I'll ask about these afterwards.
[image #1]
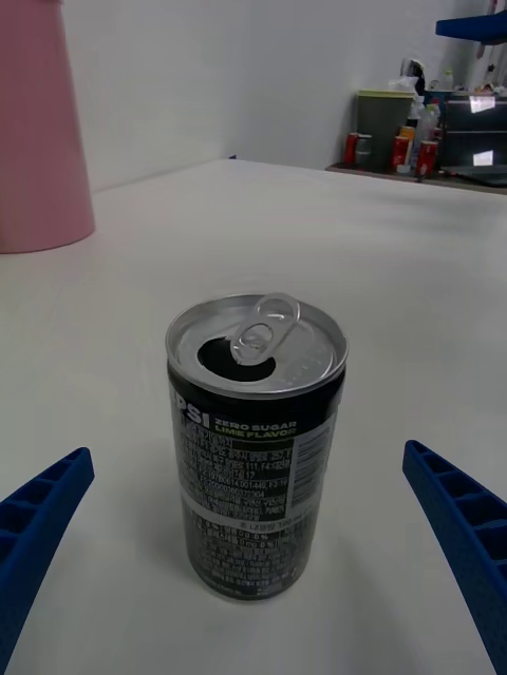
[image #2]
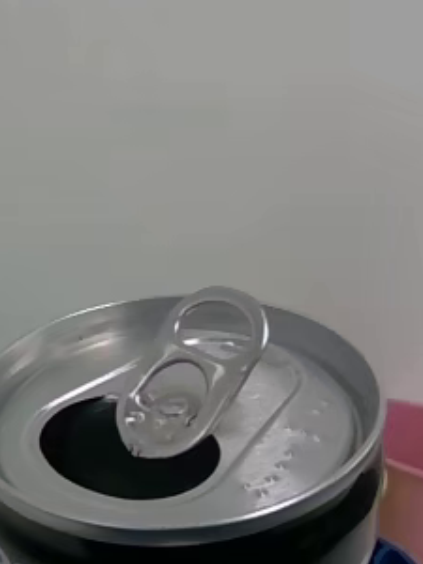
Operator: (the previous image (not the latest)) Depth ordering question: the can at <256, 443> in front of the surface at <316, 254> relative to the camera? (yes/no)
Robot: Yes.
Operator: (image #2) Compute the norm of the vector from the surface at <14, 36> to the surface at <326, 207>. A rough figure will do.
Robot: Estimated: 9 inches.
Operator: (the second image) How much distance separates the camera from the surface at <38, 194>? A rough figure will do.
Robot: I'd say 16 inches.
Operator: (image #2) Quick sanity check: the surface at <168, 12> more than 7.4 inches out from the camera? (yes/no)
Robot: Yes.
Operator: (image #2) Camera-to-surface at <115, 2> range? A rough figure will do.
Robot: It's about 16 inches away.
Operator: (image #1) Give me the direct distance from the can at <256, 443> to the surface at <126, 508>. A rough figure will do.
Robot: 4 inches
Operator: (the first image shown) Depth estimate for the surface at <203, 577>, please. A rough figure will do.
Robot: 6 inches.
